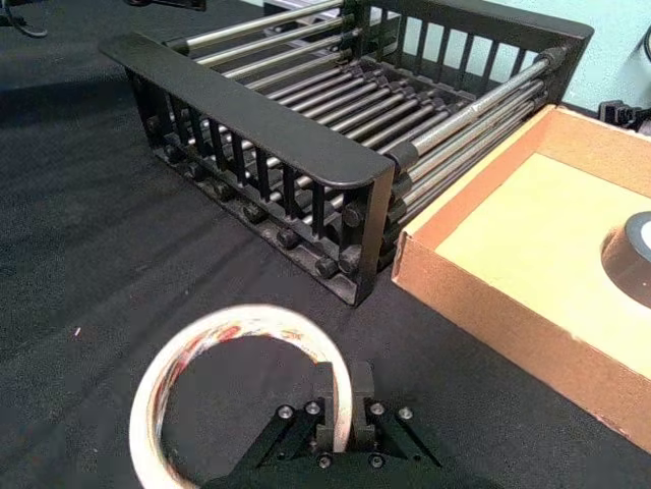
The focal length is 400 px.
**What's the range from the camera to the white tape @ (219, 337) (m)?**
approximately 0.199 m

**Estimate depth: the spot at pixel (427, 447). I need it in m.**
approximately 0.141 m

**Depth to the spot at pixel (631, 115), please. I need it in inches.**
approximately 12.5 in

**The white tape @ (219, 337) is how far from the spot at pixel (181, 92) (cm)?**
approximately 12.5 cm

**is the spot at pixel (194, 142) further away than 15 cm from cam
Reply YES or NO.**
YES

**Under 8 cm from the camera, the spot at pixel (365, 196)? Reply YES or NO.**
NO

